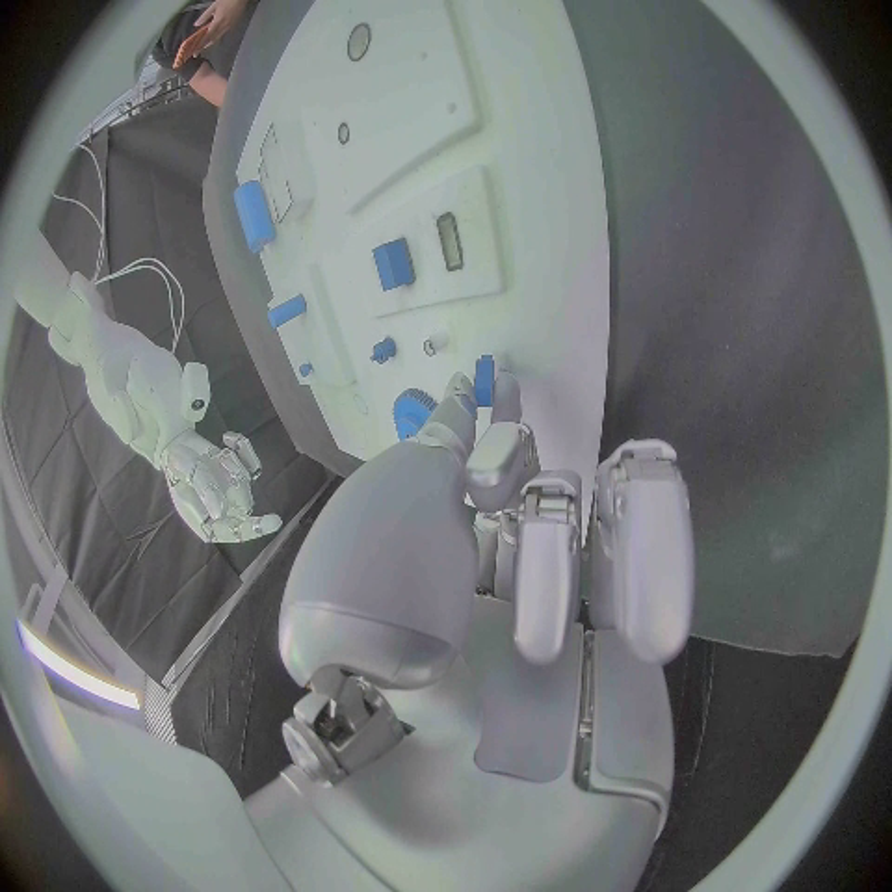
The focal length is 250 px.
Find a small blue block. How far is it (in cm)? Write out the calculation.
Location: (394, 261)
Edge pixels: (389, 243), (399, 284)
Size in pixels = √((399 - 389)² + (284 - 243)²) = 42 px
Real size ≈ 2.1 cm
Distance = focal length · real size / size in pixels = 250 · 2.1 / 42 = 12.5 cm
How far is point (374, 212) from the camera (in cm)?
13.4
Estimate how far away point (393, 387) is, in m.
0.225
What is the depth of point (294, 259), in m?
0.207
